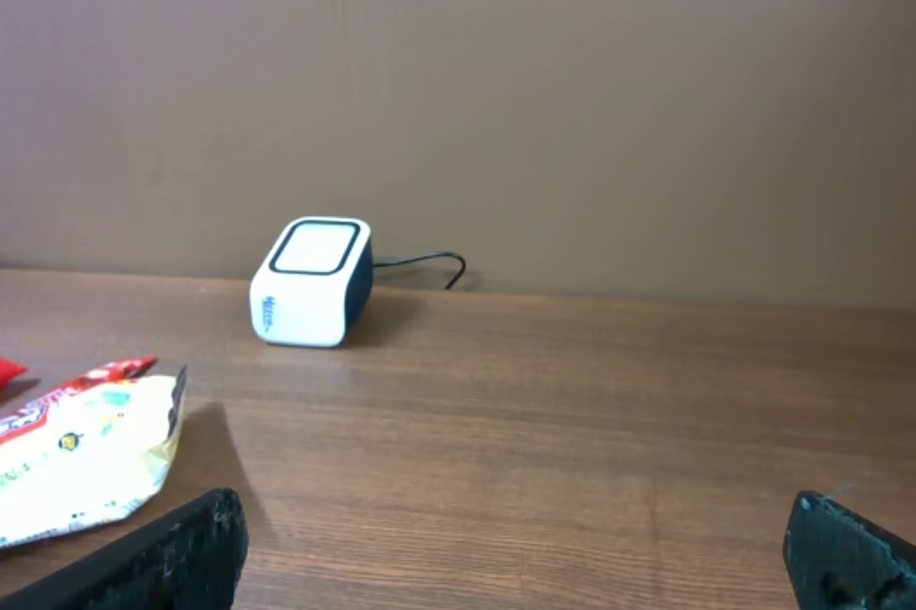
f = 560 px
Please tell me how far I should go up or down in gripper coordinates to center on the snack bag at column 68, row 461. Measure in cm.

The up/down offset of the snack bag at column 68, row 461 from the tool axis, in the gripper's frame, is 13.4 centimetres down.

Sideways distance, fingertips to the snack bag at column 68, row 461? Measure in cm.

25.0 centimetres to the left to line up with the snack bag at column 68, row 461.

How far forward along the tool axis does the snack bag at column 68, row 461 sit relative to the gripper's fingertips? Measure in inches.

Approximately 6.8 inches.

